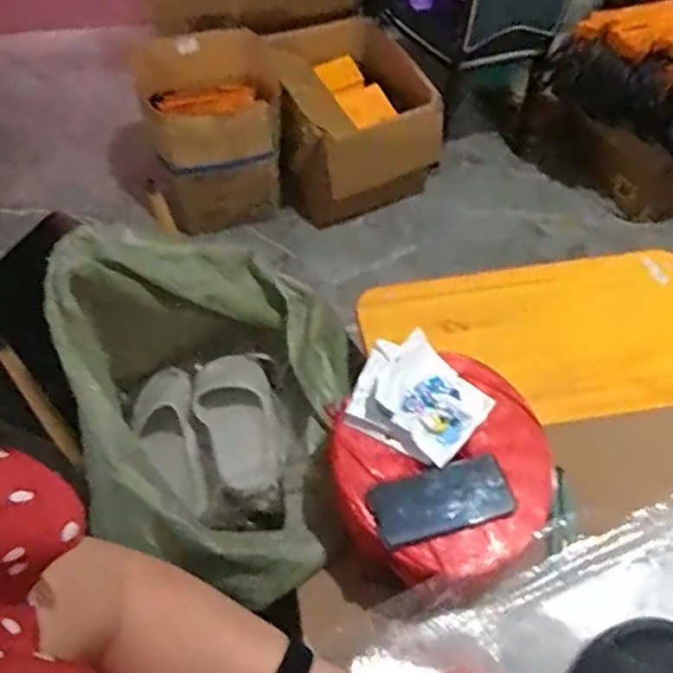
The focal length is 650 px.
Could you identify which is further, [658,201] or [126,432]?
[658,201]

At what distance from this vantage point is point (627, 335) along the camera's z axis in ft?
3.688

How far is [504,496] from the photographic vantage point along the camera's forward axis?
2.548 ft

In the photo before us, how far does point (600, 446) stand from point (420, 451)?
1.388 ft

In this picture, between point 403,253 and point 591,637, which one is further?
point 403,253

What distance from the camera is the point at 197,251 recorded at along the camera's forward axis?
0.964 meters

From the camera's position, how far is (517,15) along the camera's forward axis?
1838 mm

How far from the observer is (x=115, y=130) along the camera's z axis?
6.885ft

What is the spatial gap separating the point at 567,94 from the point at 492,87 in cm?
26.3

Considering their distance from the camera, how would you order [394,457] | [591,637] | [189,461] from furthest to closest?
[189,461]
[394,457]
[591,637]

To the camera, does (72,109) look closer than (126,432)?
No

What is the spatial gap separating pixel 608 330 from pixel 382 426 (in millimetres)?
542

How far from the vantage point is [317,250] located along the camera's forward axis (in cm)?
210.5

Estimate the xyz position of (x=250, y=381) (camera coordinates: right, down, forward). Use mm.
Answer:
(-139, 74, 1053)

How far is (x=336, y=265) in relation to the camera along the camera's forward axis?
2.093 m

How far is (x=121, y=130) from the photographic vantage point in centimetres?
209.3

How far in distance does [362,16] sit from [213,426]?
1.743 meters

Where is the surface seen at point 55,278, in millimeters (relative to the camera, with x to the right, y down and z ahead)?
(-352, -72, 814)

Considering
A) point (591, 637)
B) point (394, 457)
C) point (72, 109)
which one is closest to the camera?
point (591, 637)

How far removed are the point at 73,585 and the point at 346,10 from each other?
2.231 metres

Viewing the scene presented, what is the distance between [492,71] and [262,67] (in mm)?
788

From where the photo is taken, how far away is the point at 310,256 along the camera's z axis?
2.094m

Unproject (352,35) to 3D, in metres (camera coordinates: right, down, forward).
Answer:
(0.056, -1.062, 2.291)
